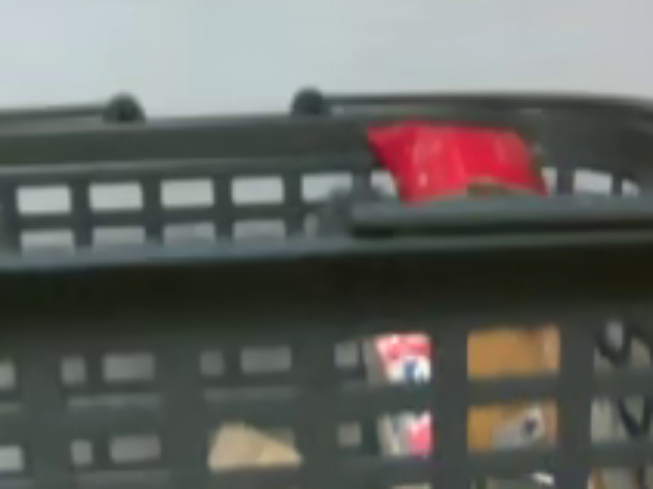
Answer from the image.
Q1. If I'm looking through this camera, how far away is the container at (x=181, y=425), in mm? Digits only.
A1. 266

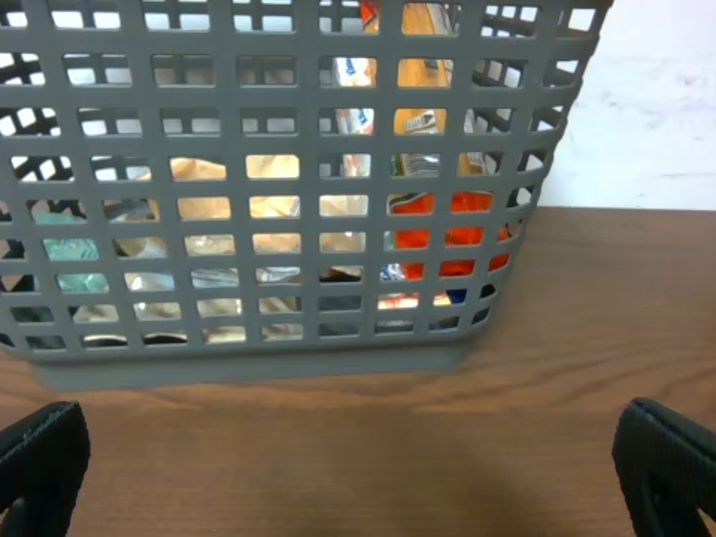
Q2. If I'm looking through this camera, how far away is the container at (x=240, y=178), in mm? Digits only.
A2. 237

